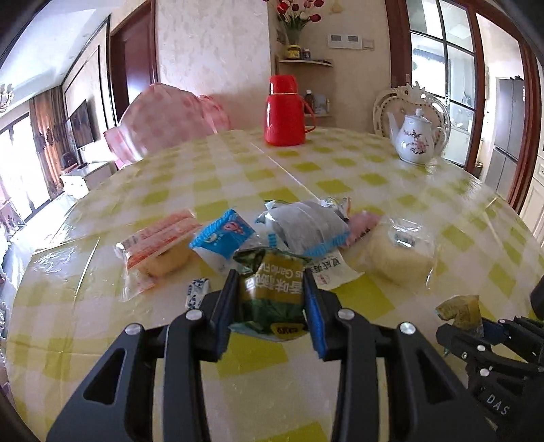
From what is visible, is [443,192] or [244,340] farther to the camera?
[443,192]

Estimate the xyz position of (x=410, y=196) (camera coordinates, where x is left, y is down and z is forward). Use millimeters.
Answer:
(-279, -56, 351)

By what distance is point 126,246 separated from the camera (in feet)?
0.62

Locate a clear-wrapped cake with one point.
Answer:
(397, 253)

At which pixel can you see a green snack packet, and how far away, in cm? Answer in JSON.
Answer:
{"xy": [272, 289], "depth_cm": 10.5}

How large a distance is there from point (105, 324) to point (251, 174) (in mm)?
390

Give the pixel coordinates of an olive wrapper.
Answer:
(458,309)

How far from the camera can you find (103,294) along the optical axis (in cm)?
18.3

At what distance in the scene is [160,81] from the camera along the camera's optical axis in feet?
4.16

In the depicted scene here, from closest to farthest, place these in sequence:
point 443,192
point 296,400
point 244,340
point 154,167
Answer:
point 296,400 < point 244,340 < point 443,192 < point 154,167

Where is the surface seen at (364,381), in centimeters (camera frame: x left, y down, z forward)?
(-2.8, 4.7, 4.4)

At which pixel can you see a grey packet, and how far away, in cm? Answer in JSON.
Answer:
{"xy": [306, 225], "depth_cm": 20.6}

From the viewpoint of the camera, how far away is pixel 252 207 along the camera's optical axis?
1.091ft

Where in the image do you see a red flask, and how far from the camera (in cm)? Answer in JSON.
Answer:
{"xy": [284, 112], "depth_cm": 58.2}

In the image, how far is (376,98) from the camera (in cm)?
111.6

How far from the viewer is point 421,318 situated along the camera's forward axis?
0.496 feet

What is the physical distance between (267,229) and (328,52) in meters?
1.49

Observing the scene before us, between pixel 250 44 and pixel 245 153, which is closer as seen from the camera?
pixel 245 153

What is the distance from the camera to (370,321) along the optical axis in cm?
16.1

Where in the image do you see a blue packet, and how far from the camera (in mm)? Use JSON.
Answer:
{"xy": [223, 234], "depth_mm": 185}

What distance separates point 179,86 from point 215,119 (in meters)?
0.51

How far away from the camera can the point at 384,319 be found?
16.0cm

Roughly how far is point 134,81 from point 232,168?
2.14 metres
